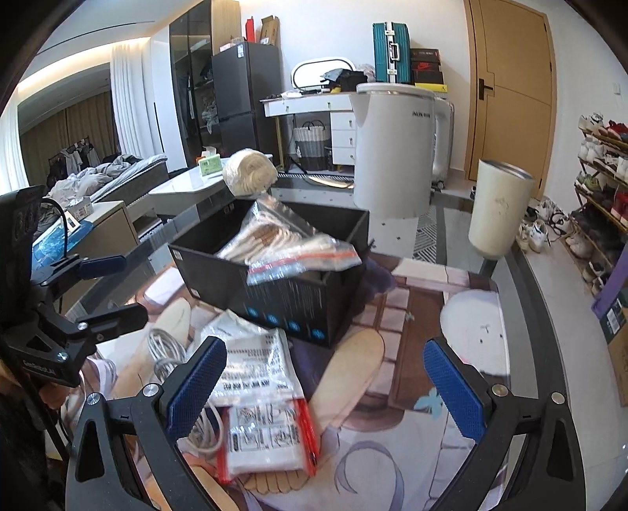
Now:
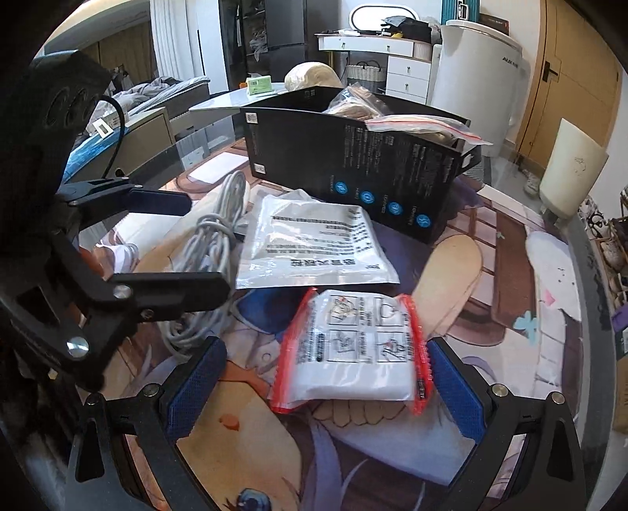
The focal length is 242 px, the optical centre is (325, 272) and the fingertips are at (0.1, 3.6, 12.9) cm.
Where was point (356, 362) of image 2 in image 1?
[258, 448]
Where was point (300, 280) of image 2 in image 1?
[229, 402]
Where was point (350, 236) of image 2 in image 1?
[267, 360]
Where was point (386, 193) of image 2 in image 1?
[284, 316]
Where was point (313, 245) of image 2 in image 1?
[238, 371]
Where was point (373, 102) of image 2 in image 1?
[281, 211]
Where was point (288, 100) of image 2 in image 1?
[209, 223]
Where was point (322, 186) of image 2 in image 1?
[240, 310]
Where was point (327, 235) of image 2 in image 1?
[249, 361]
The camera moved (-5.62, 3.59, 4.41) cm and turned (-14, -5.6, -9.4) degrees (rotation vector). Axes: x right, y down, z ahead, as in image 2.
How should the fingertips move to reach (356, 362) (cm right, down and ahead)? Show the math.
Match in image 1: (258, 448)
Lens distortion: too large to triangulate
Depth by eye: about 8.9 cm
Right of the camera: about 1.2 cm
Down from the camera: about 3.5 cm
From the fingertips = (right, down, depth) - fingertips = (1.2, 3.5, 8.9) - (0.1, 3.6, 12.9) = (1.1, -0.1, -4.0) cm
Between the fingers? maybe
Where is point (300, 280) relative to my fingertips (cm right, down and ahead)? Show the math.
Match in image 1: (229, 402)
Lens distortion: too large to triangulate
Depth by eye: about 11.8 cm
Right of the camera = (x - centre x) * depth / focal length = (300 - 325) * 11.8 / 242 = -1.2 cm
Down from the camera = (y - centre y) * depth / focal length = (280 - 272) * 11.8 / 242 = 0.4 cm
From the fingertips = (right, down, depth) - fingertips = (-1.2, 0.4, 11.8) - (0.1, 3.6, 12.9) = (-1.3, -3.2, -1.1) cm
Between the fingers? no
